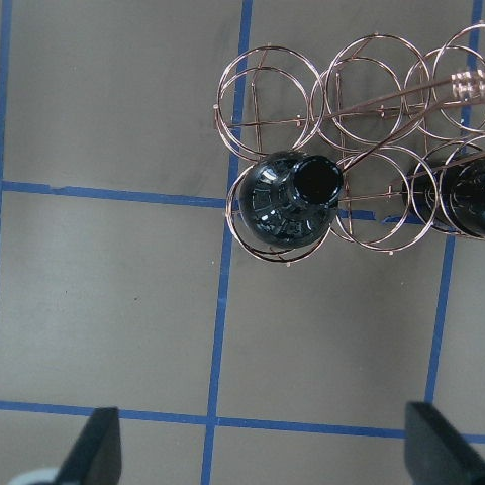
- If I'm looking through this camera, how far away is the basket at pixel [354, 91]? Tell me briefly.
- I'd say 48.2cm.
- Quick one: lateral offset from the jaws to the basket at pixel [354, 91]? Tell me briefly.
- Just about 12.1cm to the right.
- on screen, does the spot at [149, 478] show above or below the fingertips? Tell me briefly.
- In the image, the spot at [149, 478] is below the fingertips.
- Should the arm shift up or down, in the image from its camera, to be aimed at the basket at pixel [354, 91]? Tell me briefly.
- Up, in its own frame.
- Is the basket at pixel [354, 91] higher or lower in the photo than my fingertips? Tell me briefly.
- The basket at pixel [354, 91] is higher in the photo.
